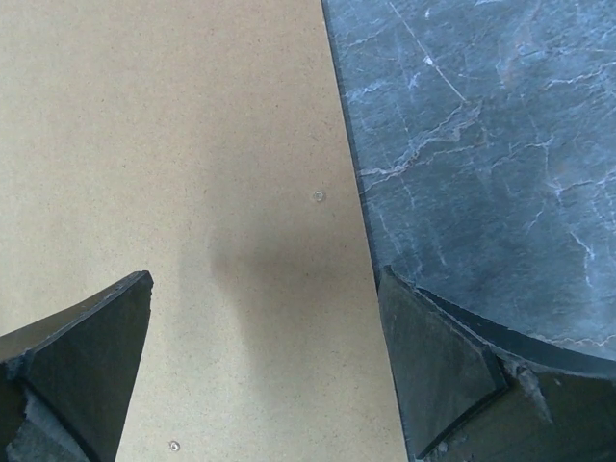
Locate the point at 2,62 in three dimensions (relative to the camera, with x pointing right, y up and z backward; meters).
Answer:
(-0.159, 0.088, -0.201)

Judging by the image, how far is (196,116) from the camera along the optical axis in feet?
0.592

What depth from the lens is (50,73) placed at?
0.631 feet

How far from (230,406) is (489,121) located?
15.1 centimetres

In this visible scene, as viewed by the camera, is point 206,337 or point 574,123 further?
point 206,337

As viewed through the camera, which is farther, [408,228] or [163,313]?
[163,313]

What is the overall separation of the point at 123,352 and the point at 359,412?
0.301 ft

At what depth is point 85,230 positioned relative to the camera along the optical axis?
0.189 meters

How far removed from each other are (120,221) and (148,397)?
3.38 inches

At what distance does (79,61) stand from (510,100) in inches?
7.27

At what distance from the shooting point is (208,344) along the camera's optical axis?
0.181m

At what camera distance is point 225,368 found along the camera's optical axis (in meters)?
0.179

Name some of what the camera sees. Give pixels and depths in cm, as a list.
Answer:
- flat brown rectangular board (103,143): 18.7 cm
- dark grey marbled tabletop (536,143): 14.0 cm

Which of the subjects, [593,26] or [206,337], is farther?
[206,337]

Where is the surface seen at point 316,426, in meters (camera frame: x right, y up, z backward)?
(0.003, -0.078, -0.165)

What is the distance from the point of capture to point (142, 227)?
18.8 cm

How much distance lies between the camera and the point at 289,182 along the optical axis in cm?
16.8

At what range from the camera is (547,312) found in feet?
0.458
